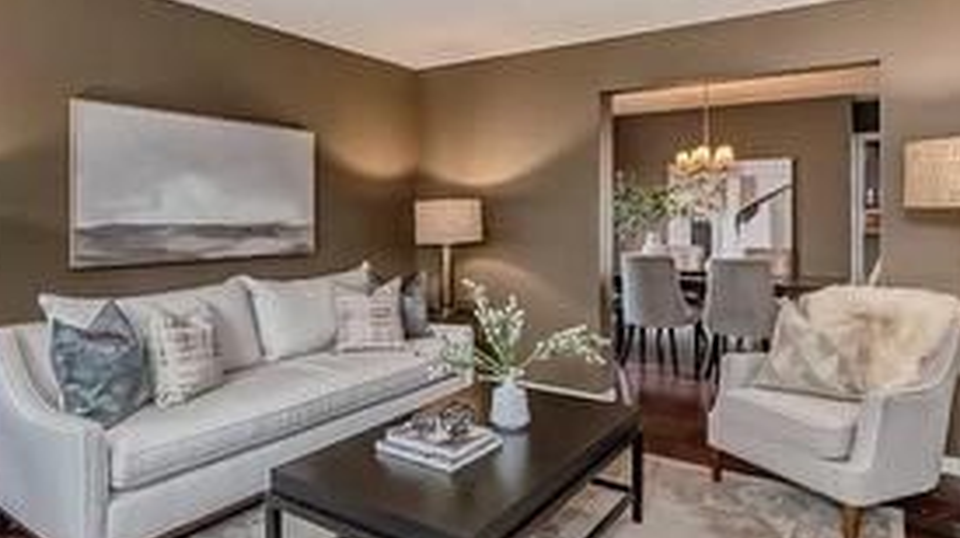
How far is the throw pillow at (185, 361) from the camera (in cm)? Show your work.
Edge pixels: (185, 306), (185, 403)
Real size ≈ 39.2 cm
Apparent size = 403 - 306 = 97 px
Focal length ≈ 700 px
Depth = focal length * real size / apparent size = 700 * 39.2 / 97 = 282.9 cm
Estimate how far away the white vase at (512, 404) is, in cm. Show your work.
Edge pixels: (509, 376), (509, 432)
Real size ≈ 20.3 cm
Apparent size = 432 - 376 = 56 px
Depth = focal length * real size / apparent size = 700 * 20.3 / 56 = 253.8 cm
